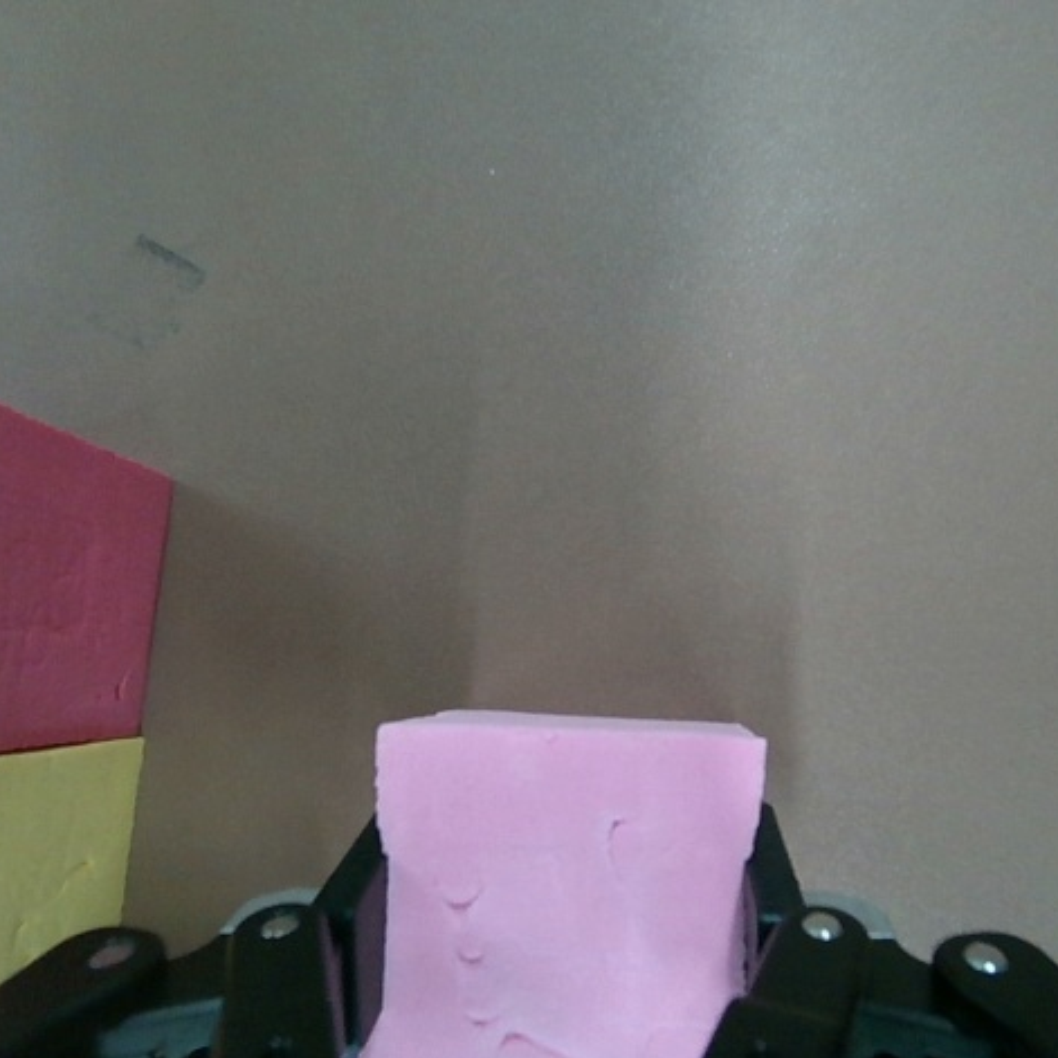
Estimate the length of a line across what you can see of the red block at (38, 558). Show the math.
Actual span ≈ 6.0 cm
Opposite edges: (38, 421), (38, 749)
Span in the image = 749 - 421 = 328 px
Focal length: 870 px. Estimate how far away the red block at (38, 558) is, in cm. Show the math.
Depth = focal length · actual span / span in the image = 870 · 6.0 / 328 = 15.9 cm
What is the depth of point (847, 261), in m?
0.207
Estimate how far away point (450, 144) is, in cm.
21.2
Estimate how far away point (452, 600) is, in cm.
19.5
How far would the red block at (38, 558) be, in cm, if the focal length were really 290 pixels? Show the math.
Depth = focal length · actual span / span in the image = 290 · 6.0 / 328 = 5.3 cm
